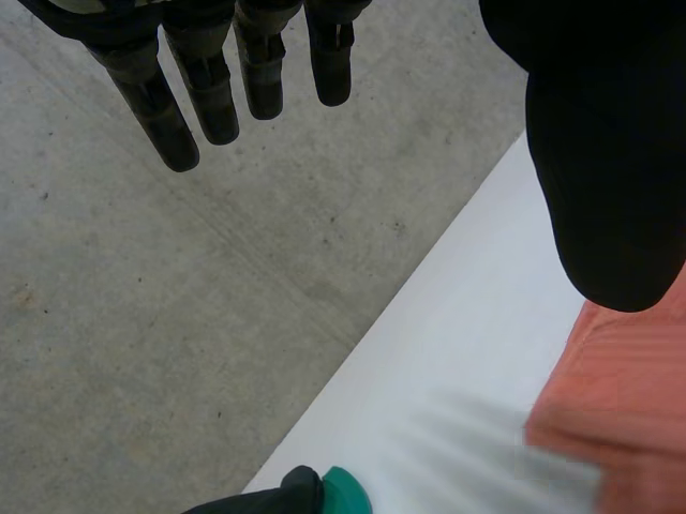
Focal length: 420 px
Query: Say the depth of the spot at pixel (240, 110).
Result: 68cm.
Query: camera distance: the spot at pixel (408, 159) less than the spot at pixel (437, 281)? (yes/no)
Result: No.
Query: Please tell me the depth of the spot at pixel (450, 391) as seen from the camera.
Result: 38cm.
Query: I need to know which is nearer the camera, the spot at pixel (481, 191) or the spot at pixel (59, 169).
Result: The spot at pixel (59, 169).
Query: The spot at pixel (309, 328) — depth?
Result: 68cm.
